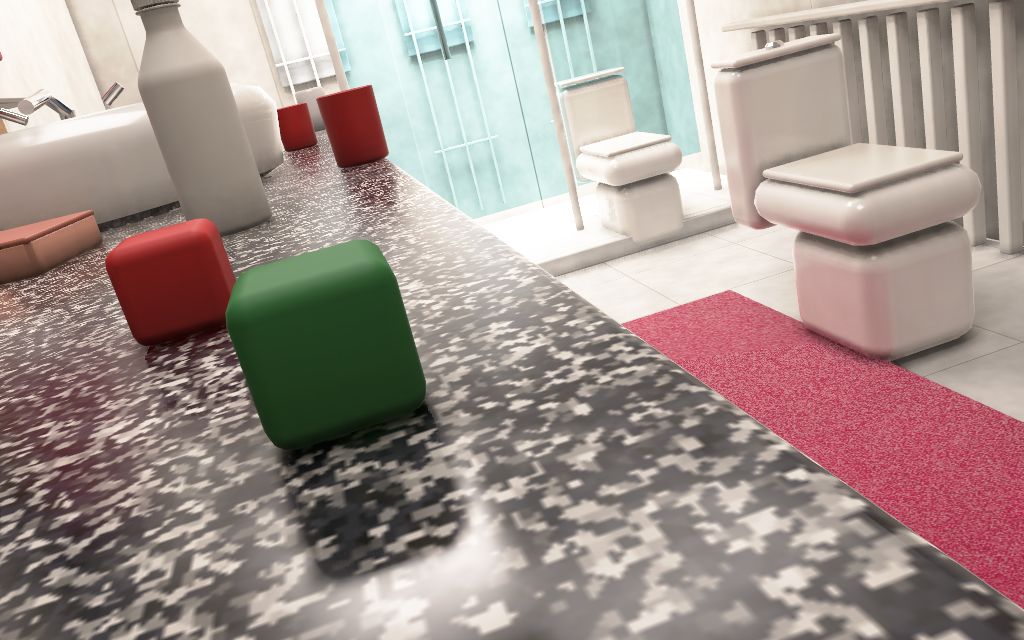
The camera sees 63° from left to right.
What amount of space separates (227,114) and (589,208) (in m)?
3.41

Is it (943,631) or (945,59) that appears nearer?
(943,631)

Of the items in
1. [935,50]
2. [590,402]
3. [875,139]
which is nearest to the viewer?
[590,402]

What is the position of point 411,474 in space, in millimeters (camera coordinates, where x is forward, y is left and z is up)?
(218, 26, -40)

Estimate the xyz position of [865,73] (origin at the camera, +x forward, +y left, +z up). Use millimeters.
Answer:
(2829, -1200, 837)

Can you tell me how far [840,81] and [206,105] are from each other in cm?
198.7

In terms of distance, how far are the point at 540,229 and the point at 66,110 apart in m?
2.68

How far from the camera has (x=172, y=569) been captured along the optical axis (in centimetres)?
20.0

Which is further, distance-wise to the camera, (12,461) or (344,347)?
(12,461)

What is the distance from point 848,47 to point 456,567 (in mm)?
3150

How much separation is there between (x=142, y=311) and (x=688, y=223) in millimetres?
3169

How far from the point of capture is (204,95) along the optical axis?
0.66m

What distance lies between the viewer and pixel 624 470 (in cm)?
19.5

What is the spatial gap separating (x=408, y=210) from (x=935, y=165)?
1670 mm

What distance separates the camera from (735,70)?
218.2cm

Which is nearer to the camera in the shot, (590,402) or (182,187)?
(590,402)

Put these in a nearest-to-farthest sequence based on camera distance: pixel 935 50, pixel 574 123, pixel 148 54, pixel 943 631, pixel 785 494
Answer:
pixel 943 631 → pixel 785 494 → pixel 148 54 → pixel 935 50 → pixel 574 123

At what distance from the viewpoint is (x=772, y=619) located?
13.9cm

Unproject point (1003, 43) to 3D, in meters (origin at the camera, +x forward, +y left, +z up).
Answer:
(2.262, -1.334, 0.750)

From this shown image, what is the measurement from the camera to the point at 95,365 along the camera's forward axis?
1.305 ft

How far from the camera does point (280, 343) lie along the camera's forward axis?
23.4cm

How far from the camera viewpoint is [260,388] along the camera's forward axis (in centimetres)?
23.7

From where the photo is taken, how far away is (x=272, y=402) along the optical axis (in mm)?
238
